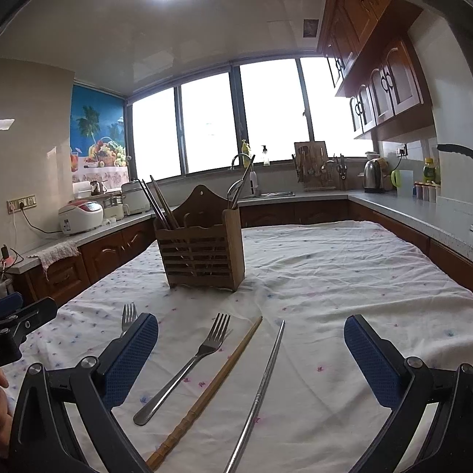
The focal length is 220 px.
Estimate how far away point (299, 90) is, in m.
1.737
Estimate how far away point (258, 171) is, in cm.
189.7
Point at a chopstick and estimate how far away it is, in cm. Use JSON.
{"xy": [191, 416], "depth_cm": 14.9}
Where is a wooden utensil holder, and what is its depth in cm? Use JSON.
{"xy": [203, 251], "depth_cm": 37.1}
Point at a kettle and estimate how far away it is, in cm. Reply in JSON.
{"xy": [373, 173], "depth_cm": 125.6}
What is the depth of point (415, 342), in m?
0.181
